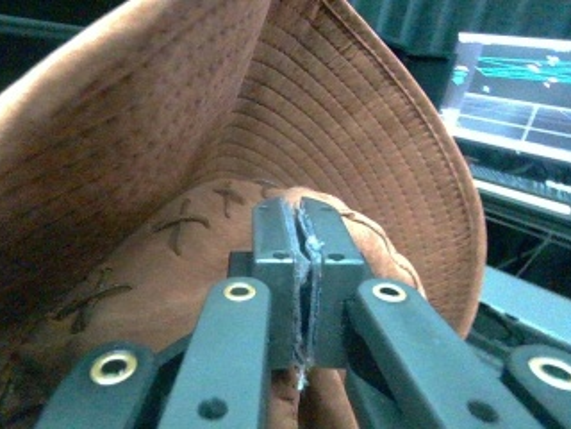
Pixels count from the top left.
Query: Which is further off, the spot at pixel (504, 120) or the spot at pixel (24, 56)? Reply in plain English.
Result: It's the spot at pixel (504, 120).
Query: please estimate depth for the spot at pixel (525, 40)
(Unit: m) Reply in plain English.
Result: 1.24 m from the camera.
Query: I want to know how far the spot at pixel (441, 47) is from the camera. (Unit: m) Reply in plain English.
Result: Estimated at 1.66 m.
